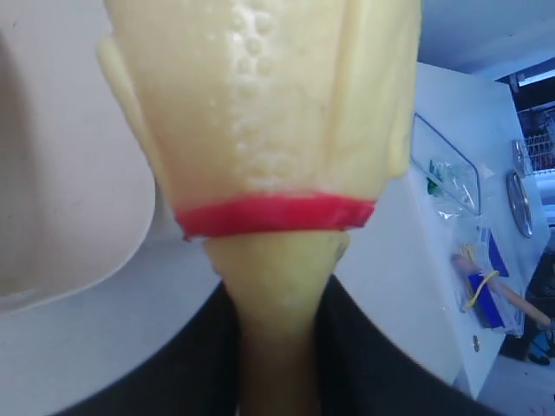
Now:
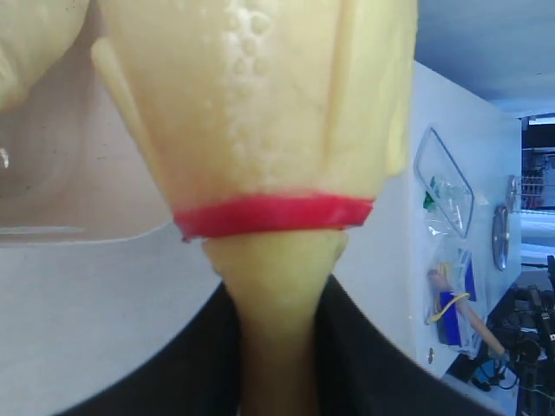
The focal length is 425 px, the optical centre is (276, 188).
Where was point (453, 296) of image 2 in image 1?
[482, 277]
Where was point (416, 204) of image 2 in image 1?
[420, 194]
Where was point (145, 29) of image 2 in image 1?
moved
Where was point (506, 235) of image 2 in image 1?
[525, 200]
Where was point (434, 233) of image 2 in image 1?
[447, 217]
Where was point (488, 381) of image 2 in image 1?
[546, 354]
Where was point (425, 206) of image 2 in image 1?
[430, 192]
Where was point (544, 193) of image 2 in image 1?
[553, 149]
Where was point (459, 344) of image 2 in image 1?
[502, 325]
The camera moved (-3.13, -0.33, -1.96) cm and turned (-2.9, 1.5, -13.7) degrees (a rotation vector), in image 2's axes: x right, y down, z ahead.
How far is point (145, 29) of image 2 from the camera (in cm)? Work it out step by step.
Match in image 1: it moved, so can't triangulate
Estimated depth ~ 7.7 cm
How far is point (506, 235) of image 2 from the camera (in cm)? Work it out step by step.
Match in image 1: (525, 200)
Lens distortion: small
Corrected for the turn = (525, 200) rotated by (2.9, -1.5, 13.7) degrees = (502, 235)
Shift in x = 502 - 506 = -4 px, too small to triangulate
Estimated depth ~ 172.0 cm
